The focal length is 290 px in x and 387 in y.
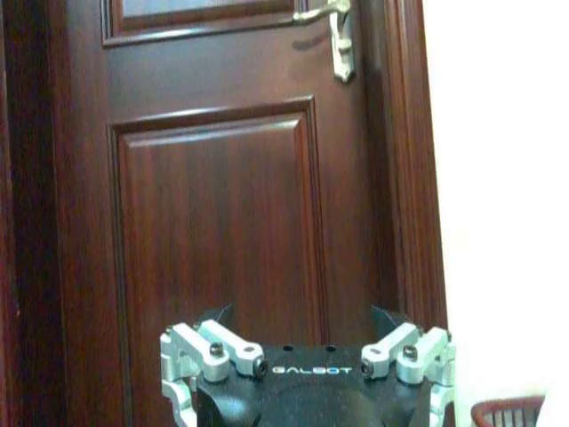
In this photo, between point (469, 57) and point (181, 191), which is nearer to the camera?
point (469, 57)

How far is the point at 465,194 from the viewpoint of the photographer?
53.0cm

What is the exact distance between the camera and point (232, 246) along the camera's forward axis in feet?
2.081

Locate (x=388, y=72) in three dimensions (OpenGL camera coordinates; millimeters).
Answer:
(186, 203, -539)

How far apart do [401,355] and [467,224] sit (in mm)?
480

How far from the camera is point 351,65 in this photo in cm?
62.6

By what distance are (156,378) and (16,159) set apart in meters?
0.420

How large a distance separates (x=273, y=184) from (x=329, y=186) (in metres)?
0.122

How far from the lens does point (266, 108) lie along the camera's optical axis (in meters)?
0.633

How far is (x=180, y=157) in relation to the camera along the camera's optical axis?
63.4cm

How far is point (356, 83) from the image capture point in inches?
24.92

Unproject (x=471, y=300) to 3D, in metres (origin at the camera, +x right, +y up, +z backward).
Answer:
(0.334, -0.114, -0.526)

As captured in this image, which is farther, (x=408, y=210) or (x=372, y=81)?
(x=372, y=81)

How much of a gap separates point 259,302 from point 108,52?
52.8 cm

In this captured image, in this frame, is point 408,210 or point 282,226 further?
point 282,226

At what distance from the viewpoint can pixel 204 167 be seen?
2.082ft

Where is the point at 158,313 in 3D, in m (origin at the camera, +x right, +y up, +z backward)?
(-0.285, -0.158, -0.631)

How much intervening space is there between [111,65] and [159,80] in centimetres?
10.8

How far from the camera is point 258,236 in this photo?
63.4 cm

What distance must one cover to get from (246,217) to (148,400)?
0.371 meters

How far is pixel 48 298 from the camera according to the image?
583 mm
